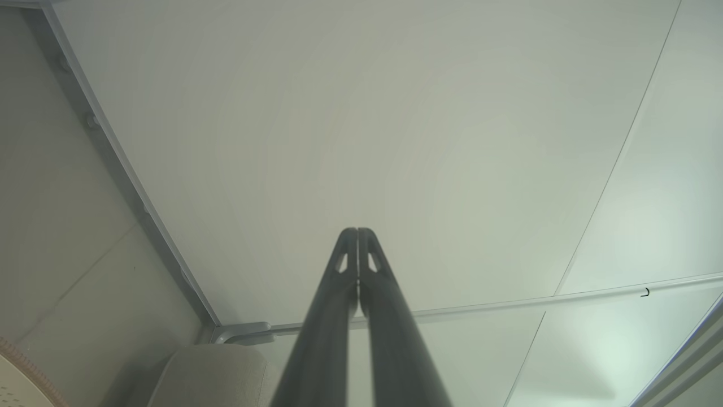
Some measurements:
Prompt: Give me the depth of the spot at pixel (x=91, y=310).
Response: about 54.9cm

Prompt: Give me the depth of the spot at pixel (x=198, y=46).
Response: about 48.8cm

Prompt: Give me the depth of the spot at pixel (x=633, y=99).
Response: about 57.5cm

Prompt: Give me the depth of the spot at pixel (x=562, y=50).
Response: about 52.6cm

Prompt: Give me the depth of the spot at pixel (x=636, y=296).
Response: about 93.2cm

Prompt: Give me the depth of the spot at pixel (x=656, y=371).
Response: about 129.7cm

